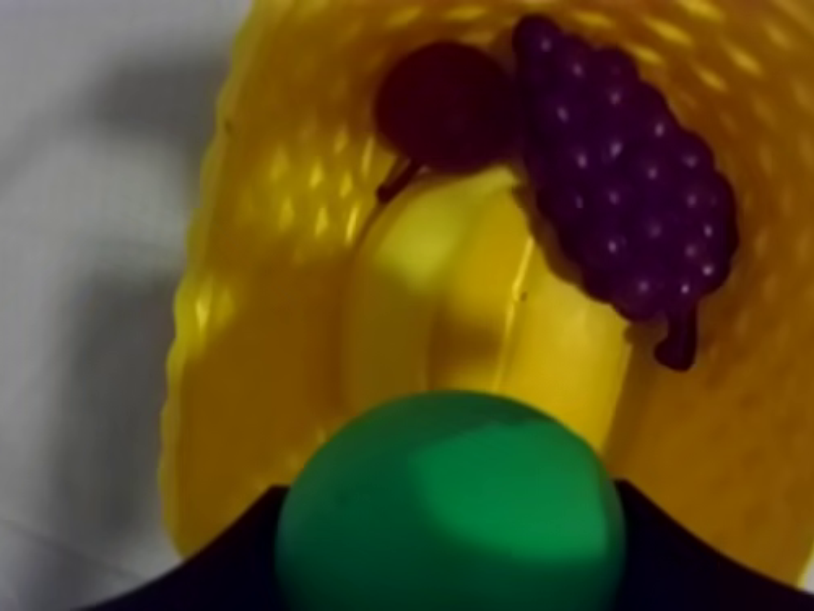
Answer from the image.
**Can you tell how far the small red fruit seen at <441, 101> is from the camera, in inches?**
Maybe 8.4 inches.

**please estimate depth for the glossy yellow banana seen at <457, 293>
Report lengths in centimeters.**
Estimated at 23.4 centimeters.

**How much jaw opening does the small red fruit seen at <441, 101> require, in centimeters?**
The small red fruit seen at <441, 101>: about 5.0 centimeters.

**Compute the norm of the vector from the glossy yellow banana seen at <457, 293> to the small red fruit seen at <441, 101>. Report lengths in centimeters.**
Around 7.1 centimeters, point to point.

